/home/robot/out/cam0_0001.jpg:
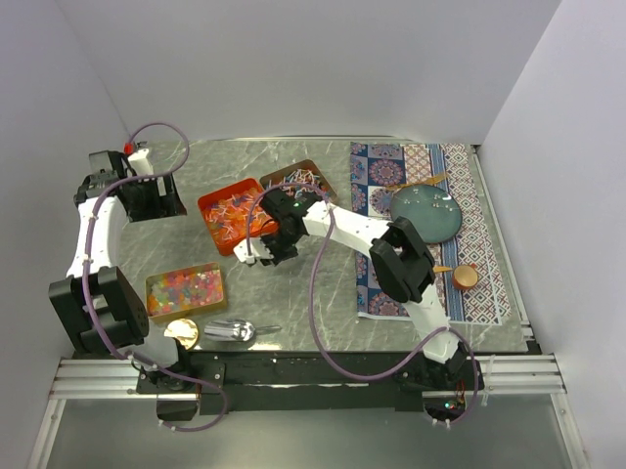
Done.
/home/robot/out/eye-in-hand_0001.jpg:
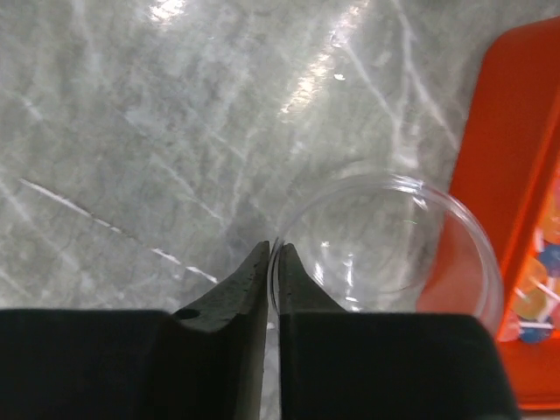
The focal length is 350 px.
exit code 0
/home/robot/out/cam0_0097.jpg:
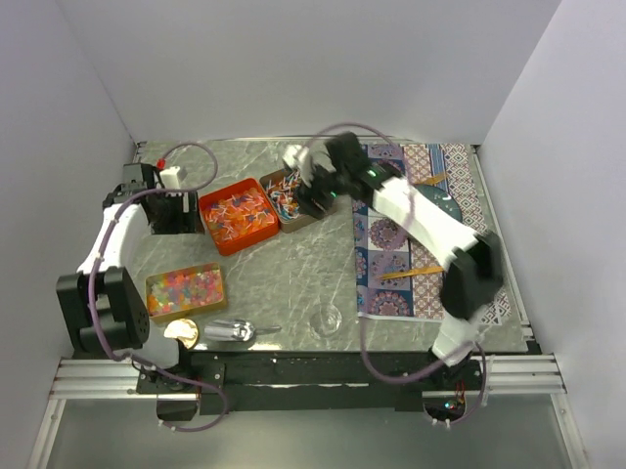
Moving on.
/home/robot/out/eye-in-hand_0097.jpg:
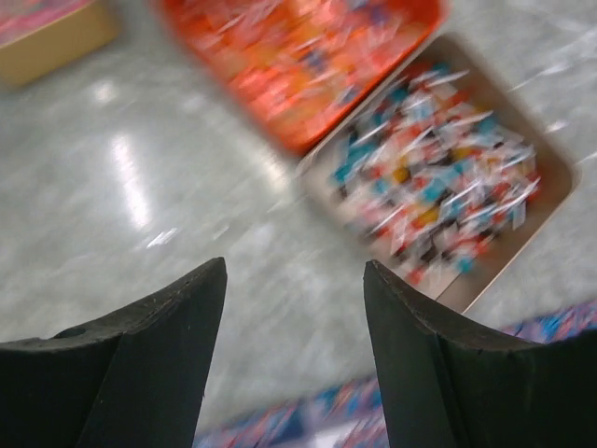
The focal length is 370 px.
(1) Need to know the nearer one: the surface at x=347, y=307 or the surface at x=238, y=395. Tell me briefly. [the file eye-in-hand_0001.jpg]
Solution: The surface at x=238, y=395 is nearer the lens.
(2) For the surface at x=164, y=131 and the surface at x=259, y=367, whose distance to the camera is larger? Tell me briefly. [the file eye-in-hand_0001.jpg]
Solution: The surface at x=164, y=131 is deeper.
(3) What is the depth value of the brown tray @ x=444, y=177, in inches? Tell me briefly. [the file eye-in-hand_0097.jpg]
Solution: Approximately 13.9 inches.
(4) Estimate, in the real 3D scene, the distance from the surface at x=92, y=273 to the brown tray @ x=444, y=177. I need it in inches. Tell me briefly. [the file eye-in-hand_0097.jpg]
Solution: roughly 13.2 inches
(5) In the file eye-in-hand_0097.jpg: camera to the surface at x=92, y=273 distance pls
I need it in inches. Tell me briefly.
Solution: Maybe 12.8 inches.
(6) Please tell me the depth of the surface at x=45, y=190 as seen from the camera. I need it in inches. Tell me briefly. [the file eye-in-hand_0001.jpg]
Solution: The surface at x=45, y=190 sits about 6.4 inches away.
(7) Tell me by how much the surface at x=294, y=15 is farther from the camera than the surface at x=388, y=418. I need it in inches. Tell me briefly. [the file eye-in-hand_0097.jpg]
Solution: Looks like 9.6 inches.
